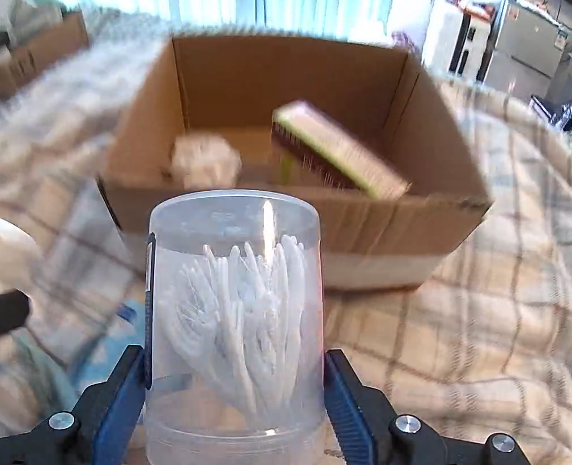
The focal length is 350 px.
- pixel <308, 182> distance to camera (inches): 10.0
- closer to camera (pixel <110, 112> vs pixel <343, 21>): pixel <110, 112>
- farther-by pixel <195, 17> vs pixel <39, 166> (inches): 46.7
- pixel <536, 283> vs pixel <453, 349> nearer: pixel <453, 349>
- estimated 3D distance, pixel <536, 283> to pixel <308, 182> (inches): 9.0
